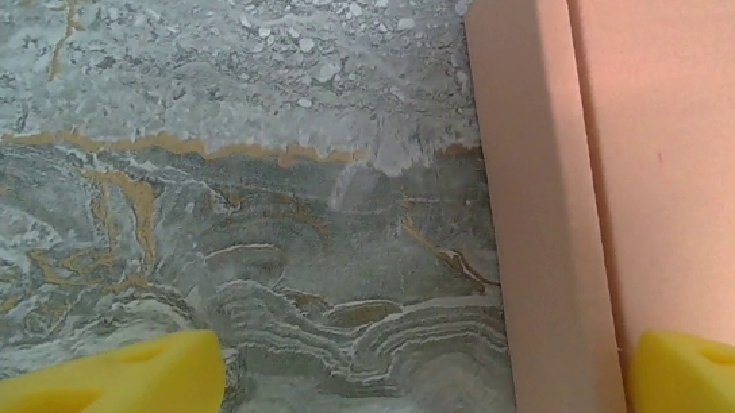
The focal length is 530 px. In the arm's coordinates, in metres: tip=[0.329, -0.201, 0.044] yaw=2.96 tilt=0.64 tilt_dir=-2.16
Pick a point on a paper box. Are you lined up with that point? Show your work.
Paper box: at (699, 105)
Spot straight below the gripper: (391, 330)
Error right in the picture ≈ 0.051 m
Error up in the picture ≈ 0.046 m
Picture right, in the arm's axes = (cos(yaw), sin(yaw)) = (cos(2.96), sin(2.96)) = (-0.984, 0.181)
Picture up, in the arm's axes = (-sin(yaw), cos(yaw)) = (-0.181, -0.984)
Move = error right * picture right + error up * picture up = 0.051 * (-0.984, 0.181) + 0.046 * (-0.181, -0.984) = (-0.059, -0.036) m
Target = tip + move = (0.329, -0.201) + (-0.059, -0.036) = (0.270, -0.237) m
Length of the move = sqrt((-0.059)^2 + (-0.036)^2) = 0.069 m
Lined up (within 0.02 m)? 0.069 >= 0.02, so no
